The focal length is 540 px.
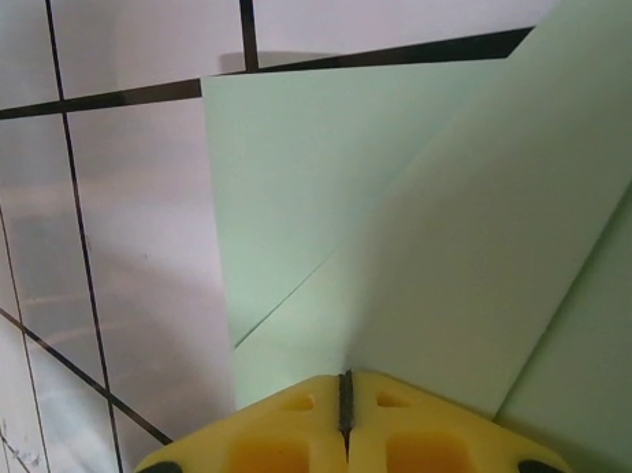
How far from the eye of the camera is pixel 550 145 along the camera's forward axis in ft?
0.20

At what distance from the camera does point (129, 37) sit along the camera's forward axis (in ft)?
0.43

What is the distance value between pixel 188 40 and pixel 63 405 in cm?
18.9

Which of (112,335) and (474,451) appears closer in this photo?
(474,451)

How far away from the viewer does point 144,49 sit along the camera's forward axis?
0.414 feet

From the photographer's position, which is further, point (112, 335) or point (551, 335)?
point (112, 335)

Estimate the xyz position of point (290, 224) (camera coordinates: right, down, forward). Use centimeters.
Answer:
(-0.5, -0.2, 10.0)

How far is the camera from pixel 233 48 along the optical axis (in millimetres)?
102

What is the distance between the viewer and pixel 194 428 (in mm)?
149

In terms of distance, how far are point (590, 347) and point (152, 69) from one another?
108mm

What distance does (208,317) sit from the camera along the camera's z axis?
0.428 feet

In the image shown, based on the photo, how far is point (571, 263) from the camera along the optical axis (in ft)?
0.21

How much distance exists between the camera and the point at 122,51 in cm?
13.4

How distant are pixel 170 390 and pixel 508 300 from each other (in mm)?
113

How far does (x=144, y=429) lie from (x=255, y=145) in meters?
0.12

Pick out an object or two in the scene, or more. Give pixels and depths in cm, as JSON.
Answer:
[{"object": "tabletop", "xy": [130, 8], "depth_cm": 12.7}]

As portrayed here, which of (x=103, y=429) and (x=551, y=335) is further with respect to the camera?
(x=103, y=429)

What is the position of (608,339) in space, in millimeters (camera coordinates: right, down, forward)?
(34, 12, 62)
